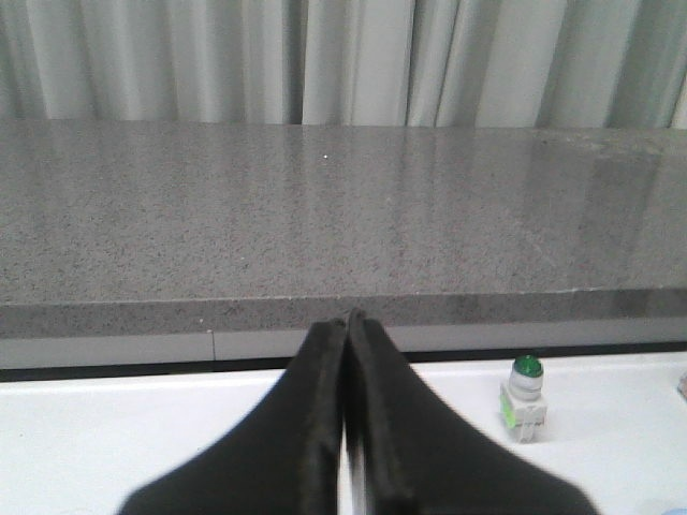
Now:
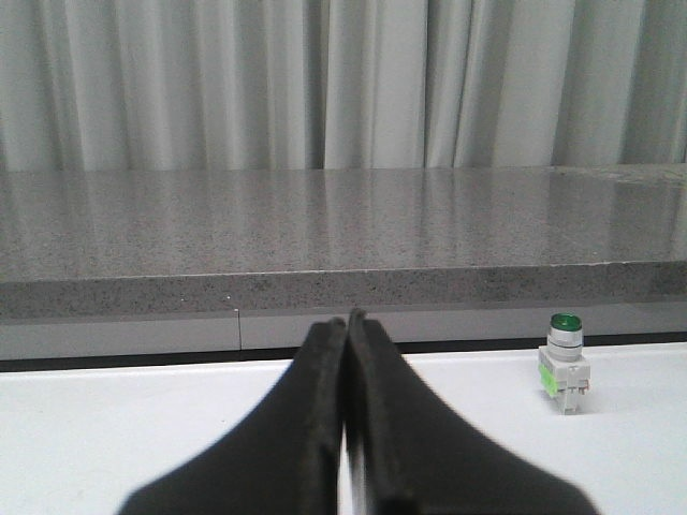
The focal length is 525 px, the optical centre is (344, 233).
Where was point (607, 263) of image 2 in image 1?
[574, 290]
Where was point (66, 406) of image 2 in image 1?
[44, 431]
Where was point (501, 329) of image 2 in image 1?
[468, 346]
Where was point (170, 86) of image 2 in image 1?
[135, 30]
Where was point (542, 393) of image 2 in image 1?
[500, 419]
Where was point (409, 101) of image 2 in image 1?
[394, 55]
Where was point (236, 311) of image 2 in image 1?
[210, 331]
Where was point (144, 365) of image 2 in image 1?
[119, 378]
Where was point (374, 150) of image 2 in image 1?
[355, 106]
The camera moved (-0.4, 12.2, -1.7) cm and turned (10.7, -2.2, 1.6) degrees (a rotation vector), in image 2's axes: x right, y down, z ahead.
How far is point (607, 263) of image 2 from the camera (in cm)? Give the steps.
In image 1: (574, 290)
Lens distortion: small
Without the rotation = (574, 290) rotated by (-10.7, 2.2, -1.6) degrees = (611, 387)
Shift in y = 387 − 263 = 124 px
Pixels from centre = 387 − 233 = 154 px
Depth = (focal length × move down − pixels from centre × move ahead) / shift = (525 × 12.2 − 154 × (-1.7)) / 124 = (6405 − (-261.8)) / 124 = 6666.8 / 124 = 53.8 cm
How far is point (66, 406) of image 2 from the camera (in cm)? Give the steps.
In image 1: (44, 431)
Lens distortion: small
Without the rotation = (44, 431) rotated by (-10.7, 2.2, -1.6) degrees = (51, 556)
Shift in y = 556 − 406 = 150 px
Pixels from centre = 556 − 233 = 323 px
Depth = (focal length × move down − pixels from centre × move ahead) / shift = (525 × 12.2 − 323 × (-1.7)) / 150 = (6405 − (-549.1)) / 150 = 6954.1 / 150 = 46.4 cm
